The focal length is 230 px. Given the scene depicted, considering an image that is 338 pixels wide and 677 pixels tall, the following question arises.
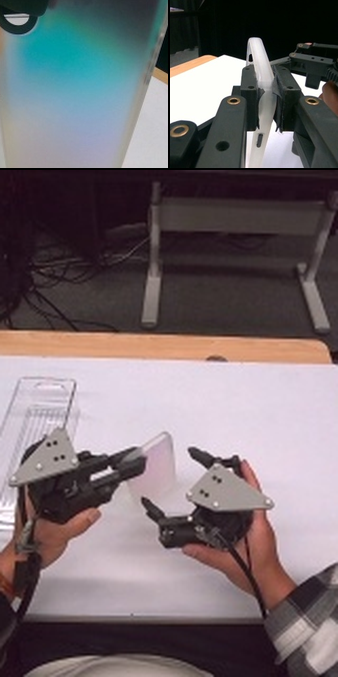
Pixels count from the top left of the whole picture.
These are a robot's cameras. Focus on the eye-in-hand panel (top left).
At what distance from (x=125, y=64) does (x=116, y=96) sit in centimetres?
1.8

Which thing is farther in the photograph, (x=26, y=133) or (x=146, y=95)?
(x=146, y=95)

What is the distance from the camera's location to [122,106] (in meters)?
0.119

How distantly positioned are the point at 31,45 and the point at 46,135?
5.5 centimetres

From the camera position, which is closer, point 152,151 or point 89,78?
point 89,78

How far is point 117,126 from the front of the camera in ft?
0.411

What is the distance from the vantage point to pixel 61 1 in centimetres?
9.2

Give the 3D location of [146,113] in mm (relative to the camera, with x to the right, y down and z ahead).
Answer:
(93, 44, 348)

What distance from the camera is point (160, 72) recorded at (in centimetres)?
53.0

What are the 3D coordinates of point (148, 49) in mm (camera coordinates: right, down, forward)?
(28, -15, 102)

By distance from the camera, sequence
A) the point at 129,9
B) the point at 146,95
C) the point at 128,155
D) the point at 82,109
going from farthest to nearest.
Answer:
the point at 146,95
the point at 128,155
the point at 82,109
the point at 129,9

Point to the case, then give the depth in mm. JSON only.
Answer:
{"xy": [79, 80], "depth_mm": 111}

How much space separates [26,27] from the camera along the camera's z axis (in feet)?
0.316

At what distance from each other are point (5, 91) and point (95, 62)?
0.049 metres

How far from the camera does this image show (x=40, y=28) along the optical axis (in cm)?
9.7

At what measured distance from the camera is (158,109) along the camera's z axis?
36.8 cm

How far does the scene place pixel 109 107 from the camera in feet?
0.392

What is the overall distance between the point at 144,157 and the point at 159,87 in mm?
191
